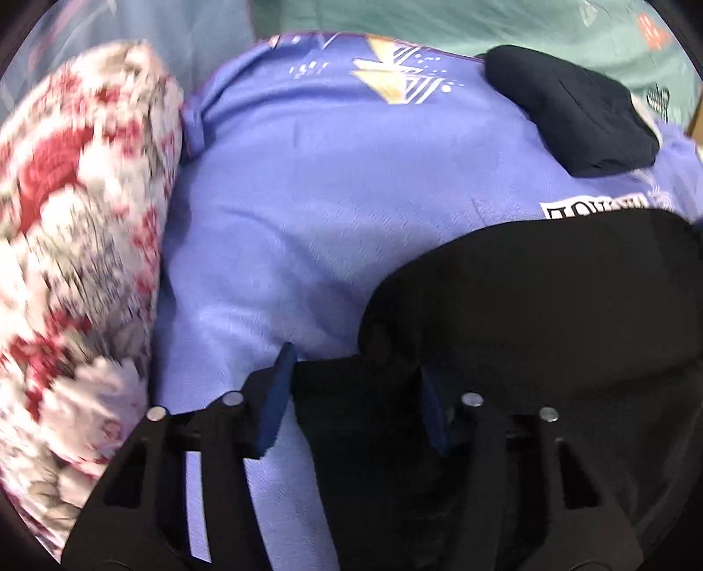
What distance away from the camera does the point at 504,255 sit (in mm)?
124

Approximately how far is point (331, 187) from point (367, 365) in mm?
110

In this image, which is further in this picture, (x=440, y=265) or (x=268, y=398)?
(x=440, y=265)

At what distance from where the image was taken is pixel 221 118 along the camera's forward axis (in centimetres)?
20.7

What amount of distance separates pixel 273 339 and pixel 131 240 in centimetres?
11.3

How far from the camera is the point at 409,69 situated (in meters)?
0.205

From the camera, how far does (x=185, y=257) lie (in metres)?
0.174

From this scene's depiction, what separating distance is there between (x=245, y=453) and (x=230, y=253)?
13.2 cm

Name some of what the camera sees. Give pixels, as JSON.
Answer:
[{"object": "rolled floral quilt", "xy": [79, 246]}]

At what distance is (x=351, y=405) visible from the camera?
0.111 meters

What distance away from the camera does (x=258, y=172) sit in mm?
182

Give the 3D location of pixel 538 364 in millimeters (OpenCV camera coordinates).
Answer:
(93, 42, 105)

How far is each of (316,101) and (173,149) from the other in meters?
0.130

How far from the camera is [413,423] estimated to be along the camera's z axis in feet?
0.342

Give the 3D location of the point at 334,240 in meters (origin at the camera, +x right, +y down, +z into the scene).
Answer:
(-0.009, -0.022, 0.151)

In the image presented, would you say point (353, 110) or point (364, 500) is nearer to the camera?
point (364, 500)

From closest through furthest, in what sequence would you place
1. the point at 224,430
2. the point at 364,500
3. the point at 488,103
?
the point at 224,430, the point at 364,500, the point at 488,103

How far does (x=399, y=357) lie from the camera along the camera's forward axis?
0.117m
